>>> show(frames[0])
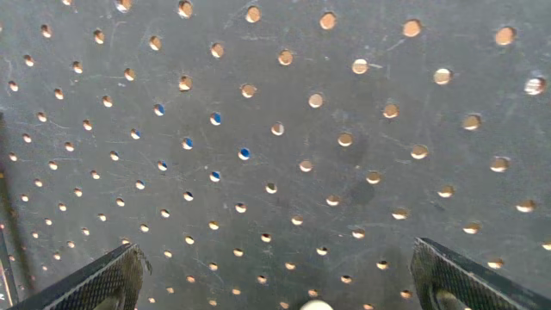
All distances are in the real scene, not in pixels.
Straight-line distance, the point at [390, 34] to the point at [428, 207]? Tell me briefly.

About 7.1cm apart.

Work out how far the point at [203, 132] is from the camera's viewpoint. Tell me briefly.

Maybe 13.1cm.

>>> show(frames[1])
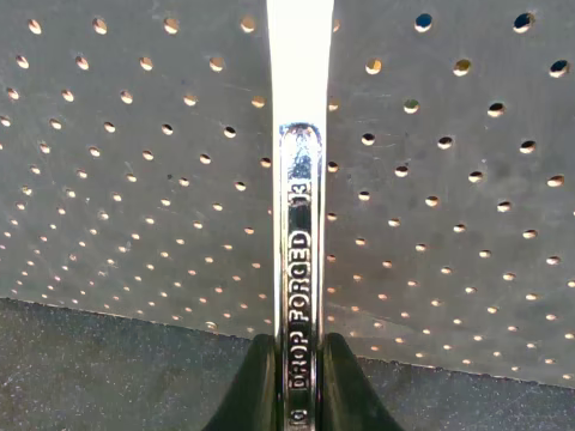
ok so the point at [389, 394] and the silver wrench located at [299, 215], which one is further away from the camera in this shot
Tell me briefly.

The point at [389, 394].

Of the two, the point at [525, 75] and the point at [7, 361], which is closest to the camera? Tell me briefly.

the point at [525, 75]

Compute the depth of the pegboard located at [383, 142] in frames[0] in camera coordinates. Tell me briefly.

Close to 11.2cm.

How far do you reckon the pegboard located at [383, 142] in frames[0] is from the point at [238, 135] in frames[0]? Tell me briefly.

Best guess: 6.2cm.

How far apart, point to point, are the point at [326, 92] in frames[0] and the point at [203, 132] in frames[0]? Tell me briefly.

Straight line: 5.9cm.

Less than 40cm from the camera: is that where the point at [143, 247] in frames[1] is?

Yes.

